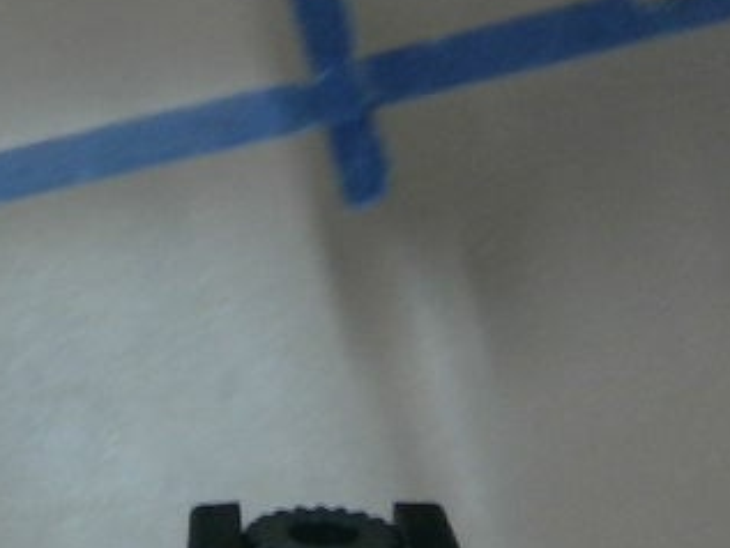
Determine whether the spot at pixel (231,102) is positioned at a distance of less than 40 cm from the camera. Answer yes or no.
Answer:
yes
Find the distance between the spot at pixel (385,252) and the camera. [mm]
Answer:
208 mm
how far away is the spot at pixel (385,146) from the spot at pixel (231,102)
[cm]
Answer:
3 cm
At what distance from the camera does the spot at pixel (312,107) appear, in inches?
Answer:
8 in
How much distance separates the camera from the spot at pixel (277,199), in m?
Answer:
0.20 m
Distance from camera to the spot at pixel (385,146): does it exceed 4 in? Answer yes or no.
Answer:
yes
